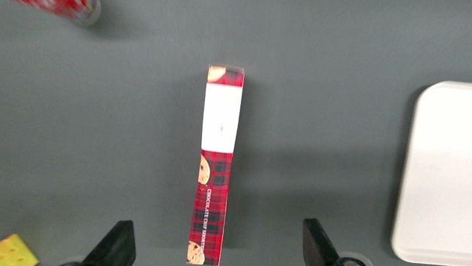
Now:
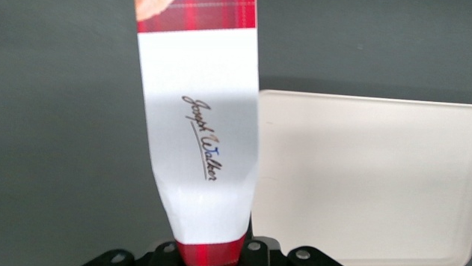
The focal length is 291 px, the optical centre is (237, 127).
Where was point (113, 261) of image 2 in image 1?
on the gripper
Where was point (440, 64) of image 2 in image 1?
out of view
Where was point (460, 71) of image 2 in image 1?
out of view
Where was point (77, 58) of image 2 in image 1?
[282, 50]
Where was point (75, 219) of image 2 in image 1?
[258, 188]
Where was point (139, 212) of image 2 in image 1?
[312, 187]
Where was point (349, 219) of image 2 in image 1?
out of view
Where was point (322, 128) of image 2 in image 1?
out of view
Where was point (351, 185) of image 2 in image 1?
out of view
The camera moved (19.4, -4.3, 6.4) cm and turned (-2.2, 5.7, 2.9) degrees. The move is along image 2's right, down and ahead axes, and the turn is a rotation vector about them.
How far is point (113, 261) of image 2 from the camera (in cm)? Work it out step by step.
Same point in image 1: it moves with the camera, so can't triangulate
Estimated depth ≈ 10.6 cm
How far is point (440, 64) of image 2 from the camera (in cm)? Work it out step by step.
Same point in image 1: out of view, so can't triangulate
Estimated depth ≈ 38.0 cm
